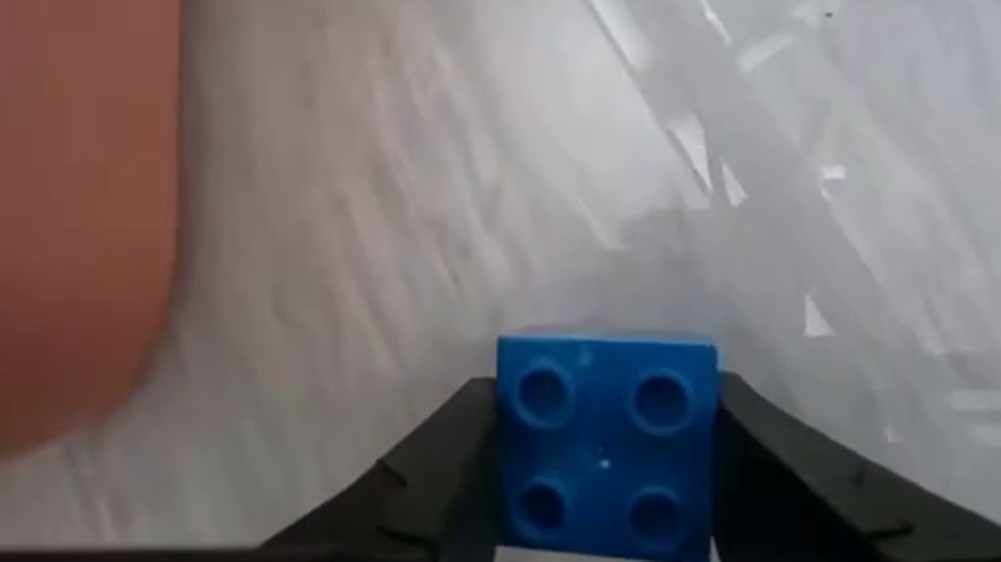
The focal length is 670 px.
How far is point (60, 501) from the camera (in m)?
0.138
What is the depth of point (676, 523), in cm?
9.2
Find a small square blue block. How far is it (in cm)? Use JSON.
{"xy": [604, 396], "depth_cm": 9.2}
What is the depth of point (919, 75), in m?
0.100
